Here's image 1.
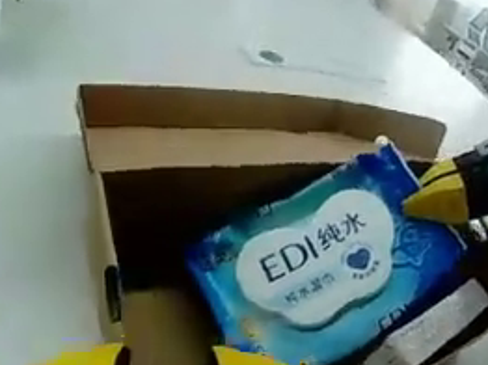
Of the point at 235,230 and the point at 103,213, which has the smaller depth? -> the point at 103,213
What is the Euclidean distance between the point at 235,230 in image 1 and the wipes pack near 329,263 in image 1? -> 6.6 cm
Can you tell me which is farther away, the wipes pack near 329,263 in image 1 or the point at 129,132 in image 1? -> the point at 129,132 in image 1
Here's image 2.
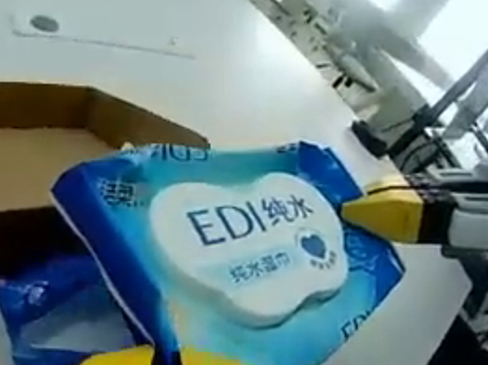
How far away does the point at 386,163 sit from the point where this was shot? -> 82.3 cm
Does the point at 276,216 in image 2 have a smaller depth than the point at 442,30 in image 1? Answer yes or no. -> yes
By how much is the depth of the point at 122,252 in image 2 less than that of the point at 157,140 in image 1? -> 17.7 cm
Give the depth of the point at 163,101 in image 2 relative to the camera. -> 47.0 cm
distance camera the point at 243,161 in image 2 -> 19.9 cm
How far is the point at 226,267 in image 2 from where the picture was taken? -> 14.9 cm
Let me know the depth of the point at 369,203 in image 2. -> 21.3 cm
